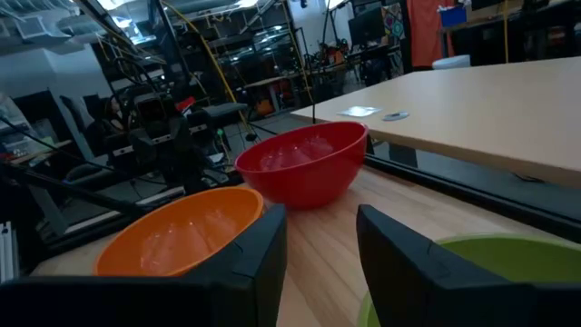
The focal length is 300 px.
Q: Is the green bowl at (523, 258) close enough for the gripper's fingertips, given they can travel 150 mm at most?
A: No.
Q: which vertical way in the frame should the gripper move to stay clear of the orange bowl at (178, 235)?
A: up
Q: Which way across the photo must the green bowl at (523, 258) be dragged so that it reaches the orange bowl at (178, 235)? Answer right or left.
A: left
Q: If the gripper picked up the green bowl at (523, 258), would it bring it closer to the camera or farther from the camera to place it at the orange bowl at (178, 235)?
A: farther
